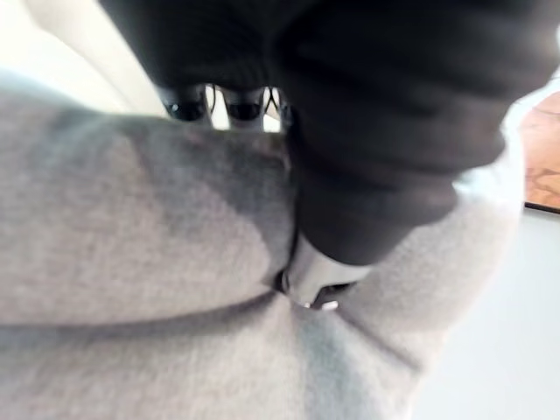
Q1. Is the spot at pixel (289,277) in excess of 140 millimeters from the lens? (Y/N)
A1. N.

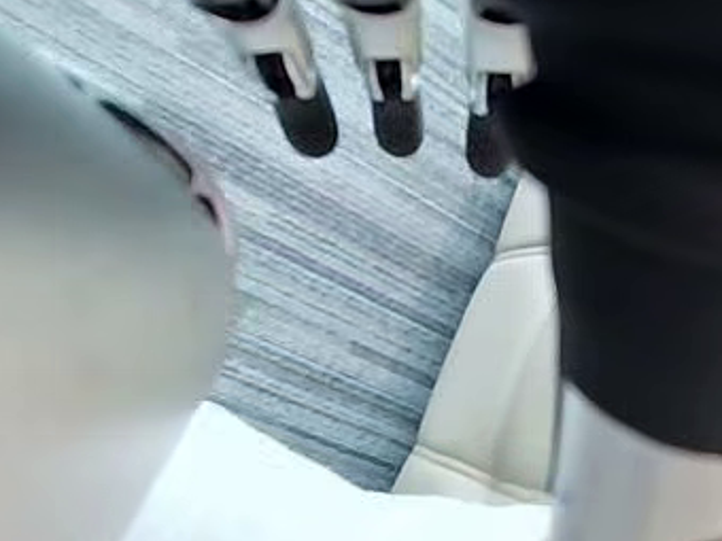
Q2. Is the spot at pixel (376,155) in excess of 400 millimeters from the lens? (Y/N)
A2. Y.

